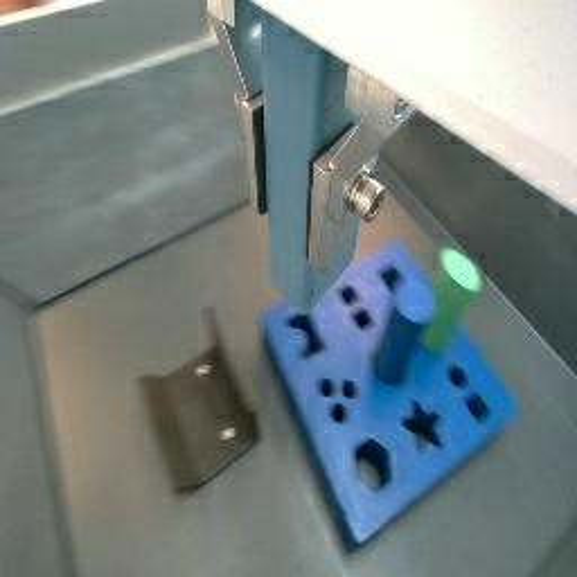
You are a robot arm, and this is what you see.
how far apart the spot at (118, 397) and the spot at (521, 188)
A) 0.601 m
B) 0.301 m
A

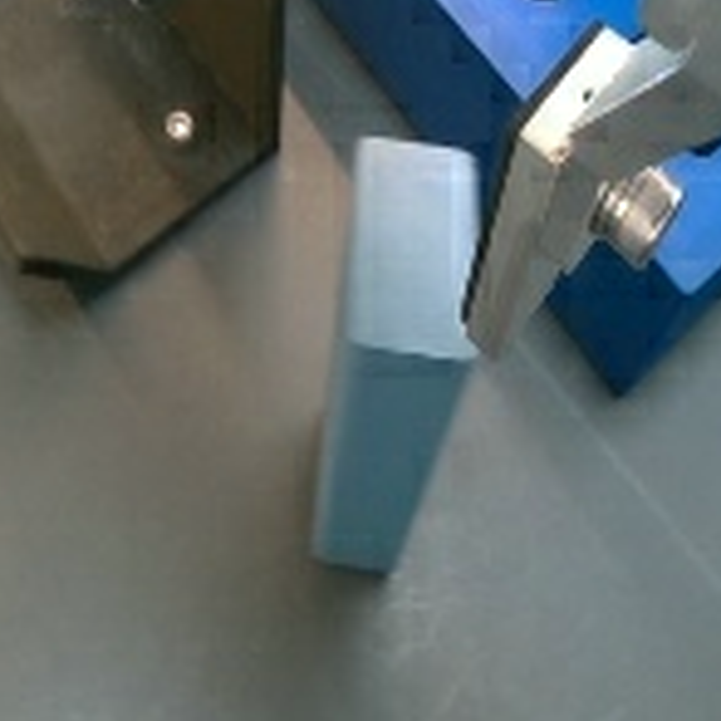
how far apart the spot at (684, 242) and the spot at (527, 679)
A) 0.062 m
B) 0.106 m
B

